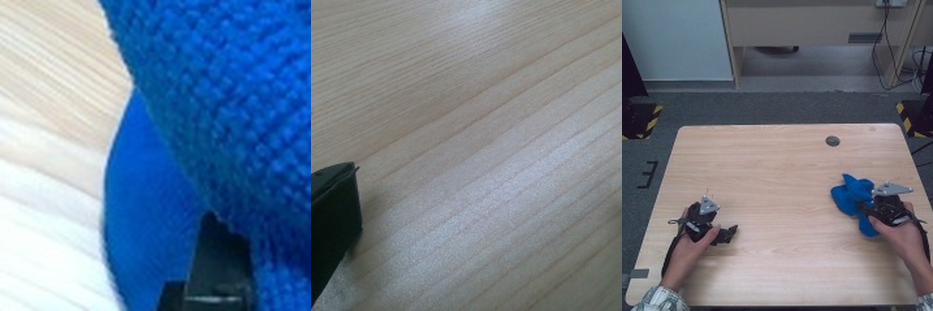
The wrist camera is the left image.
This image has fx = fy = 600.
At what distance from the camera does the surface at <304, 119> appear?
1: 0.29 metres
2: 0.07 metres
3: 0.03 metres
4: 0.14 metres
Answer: 2: 0.07 metres
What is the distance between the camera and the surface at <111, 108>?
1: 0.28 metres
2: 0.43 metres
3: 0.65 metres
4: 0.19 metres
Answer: 4: 0.19 metres
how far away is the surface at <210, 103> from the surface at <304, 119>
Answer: 0.01 metres
